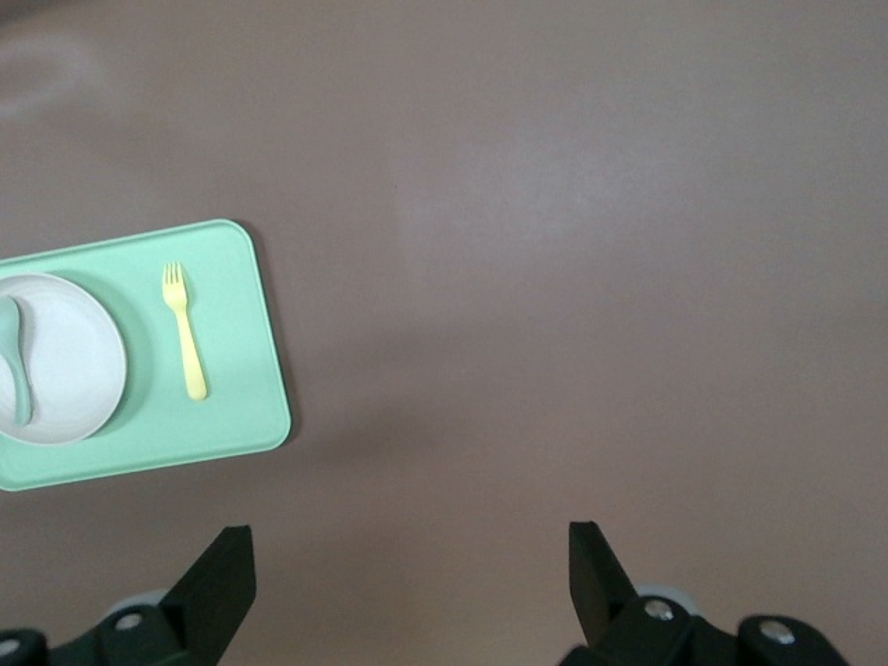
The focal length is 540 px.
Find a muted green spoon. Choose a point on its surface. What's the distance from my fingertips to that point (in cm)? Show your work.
Where the fingertips would meet: pixel (412, 530), depth ≈ 16.4 cm
Muted green spoon: pixel (10, 319), depth ≈ 59.2 cm
Ahead = object depth − fingertip depth = 59.2 − 16.4 = 42.8 cm
Right of the fingertips ≈ -47.6 cm
Down from the fingertips ≈ -7.7 cm
Distance = √(ahead² + right² + down²) = √(42.8² + (-47.6)² + (-7.7)²) = 64.5 cm
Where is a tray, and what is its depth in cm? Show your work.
Location: (158, 429)
Opposite edges: (110, 240), (148, 468)
Size in pixels = √((148 − 110)² + (468 − 240)²) = 231 px
True size ≈ 26.8 cm
Depth = focal length × true size / size in pixels = 540 × 26.8 / 231 = 62.6 cm
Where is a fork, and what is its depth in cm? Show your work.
Location: (174, 280)
Opposite edges: (168, 263), (196, 399)
Size in pixels = √((196 − 168)² + (399 − 263)²) = 139 px
True size ≈ 15.7 cm
Depth = focal length × true size / size in pixels = 540 × 15.7 / 139 = 61.0 cm
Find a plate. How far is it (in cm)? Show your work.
Location: (72, 346)
Opposite edges: (63, 279), (63, 443)
Size in pixels = 443 − 279 = 164 px
True size ≈ 18.8 cm
Depth = focal length × true size / size in pixels = 540 × 18.8 / 164 = 61.9 cm
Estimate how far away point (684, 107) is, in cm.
56.1
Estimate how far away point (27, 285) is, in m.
0.596
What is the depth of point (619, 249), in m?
0.584
